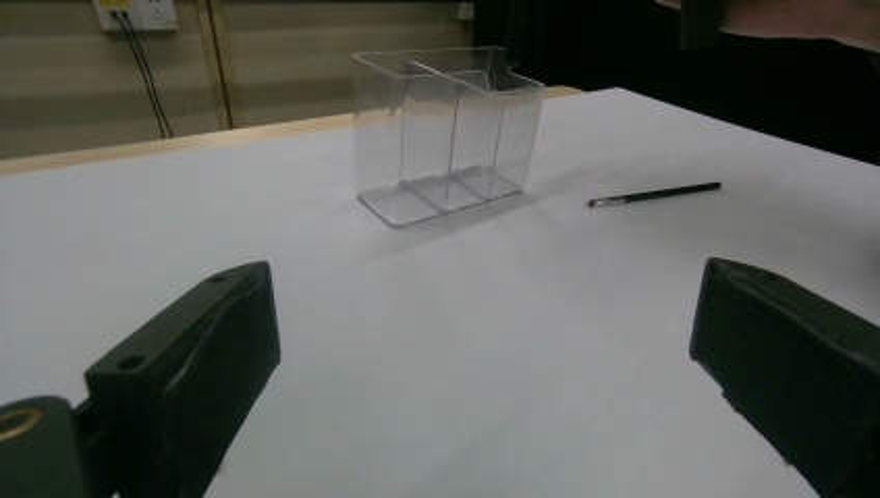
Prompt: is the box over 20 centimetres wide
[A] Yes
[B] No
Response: B

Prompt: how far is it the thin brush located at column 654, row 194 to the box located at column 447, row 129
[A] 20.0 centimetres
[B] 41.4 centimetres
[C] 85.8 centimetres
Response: A

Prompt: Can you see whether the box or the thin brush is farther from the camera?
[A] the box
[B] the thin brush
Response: B

